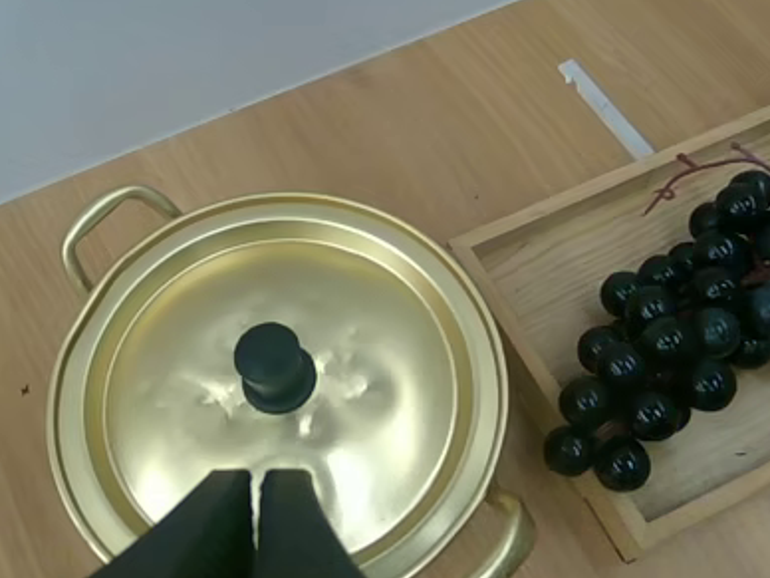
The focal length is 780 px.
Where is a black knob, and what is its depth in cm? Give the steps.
Location: (272, 362)
Edges: (254, 329), (294, 409)
Size in pixels = √((294 - 254)² + (409 - 329)²) = 89 px
Physical size ≈ 3.3 cm
Distance from the camera = focal length · physical size / size in pixels = 780 · 3.3 / 89 = 28.9 cm
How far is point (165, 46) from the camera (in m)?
0.39
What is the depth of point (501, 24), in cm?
47.0
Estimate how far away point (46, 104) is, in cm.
39.1
